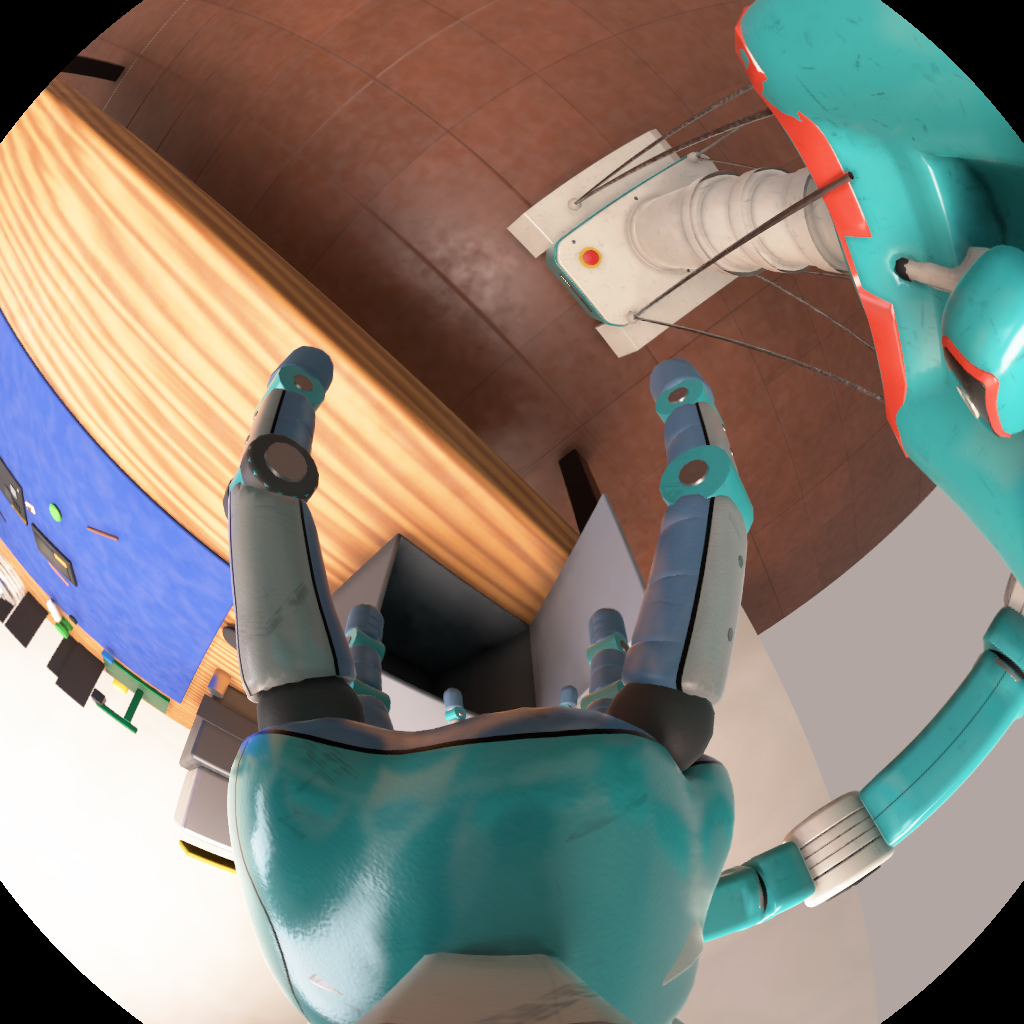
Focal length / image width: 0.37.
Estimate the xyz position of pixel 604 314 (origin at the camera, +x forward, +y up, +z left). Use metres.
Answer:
(0.721, 0.422, -0.198)

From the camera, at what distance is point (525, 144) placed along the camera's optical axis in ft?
2.118

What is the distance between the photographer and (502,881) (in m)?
0.020

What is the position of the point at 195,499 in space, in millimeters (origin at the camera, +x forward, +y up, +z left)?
(386, 17, 424)

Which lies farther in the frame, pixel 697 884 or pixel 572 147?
pixel 572 147

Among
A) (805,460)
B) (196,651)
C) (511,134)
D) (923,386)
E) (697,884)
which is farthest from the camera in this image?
(805,460)

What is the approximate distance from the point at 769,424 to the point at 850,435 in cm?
51.4

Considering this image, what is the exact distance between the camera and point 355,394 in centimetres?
33.2

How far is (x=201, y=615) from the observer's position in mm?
513

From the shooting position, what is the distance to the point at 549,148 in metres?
0.653

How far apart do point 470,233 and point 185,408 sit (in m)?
0.810

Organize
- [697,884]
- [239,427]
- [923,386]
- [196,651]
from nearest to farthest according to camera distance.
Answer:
[697,884] → [923,386] → [239,427] → [196,651]

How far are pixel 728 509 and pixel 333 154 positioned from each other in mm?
1214

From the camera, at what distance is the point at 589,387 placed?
105.4 centimetres

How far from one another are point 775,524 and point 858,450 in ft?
1.804

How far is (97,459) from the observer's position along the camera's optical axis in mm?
323

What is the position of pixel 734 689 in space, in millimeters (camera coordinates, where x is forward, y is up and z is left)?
(1126, -652, -817)

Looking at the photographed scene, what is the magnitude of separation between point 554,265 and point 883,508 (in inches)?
83.97

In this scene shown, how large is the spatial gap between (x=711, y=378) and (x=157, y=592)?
59.75 inches

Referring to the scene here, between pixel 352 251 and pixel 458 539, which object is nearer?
pixel 458 539

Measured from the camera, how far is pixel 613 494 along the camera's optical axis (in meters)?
1.271

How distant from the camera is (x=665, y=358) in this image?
3.284 feet

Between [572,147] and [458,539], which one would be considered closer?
[458,539]
